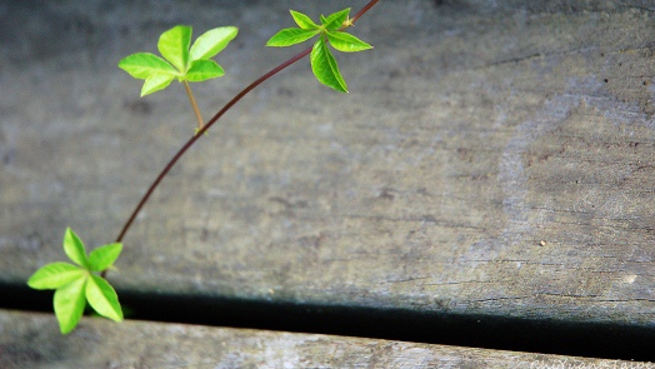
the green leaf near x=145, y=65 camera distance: 29.4 centimetres.
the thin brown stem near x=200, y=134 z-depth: 30.6 centimetres.
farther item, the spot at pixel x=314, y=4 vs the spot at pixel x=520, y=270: The spot at pixel x=314, y=4.
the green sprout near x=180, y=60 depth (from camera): 29.6 centimetres.
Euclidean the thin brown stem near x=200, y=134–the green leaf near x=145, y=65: 3.4 centimetres.
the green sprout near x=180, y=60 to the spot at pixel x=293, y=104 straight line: 7.3 centimetres.
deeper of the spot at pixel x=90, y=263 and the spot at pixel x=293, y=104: The spot at pixel x=293, y=104.
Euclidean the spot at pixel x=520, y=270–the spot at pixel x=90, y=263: 17.0 centimetres.
